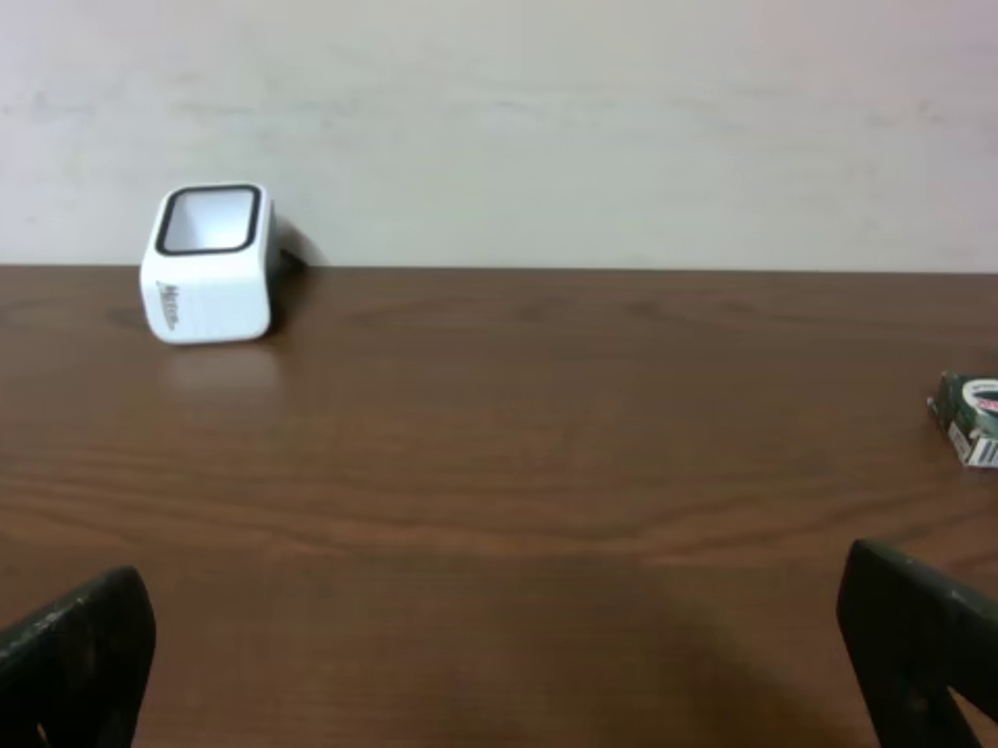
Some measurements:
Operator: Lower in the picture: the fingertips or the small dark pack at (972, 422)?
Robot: the fingertips
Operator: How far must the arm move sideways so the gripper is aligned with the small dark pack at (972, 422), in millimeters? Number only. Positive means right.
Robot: 276
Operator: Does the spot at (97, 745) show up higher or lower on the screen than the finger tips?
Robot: lower
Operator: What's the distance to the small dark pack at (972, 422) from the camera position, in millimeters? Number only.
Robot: 378
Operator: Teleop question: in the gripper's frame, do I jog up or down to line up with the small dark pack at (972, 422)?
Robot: down
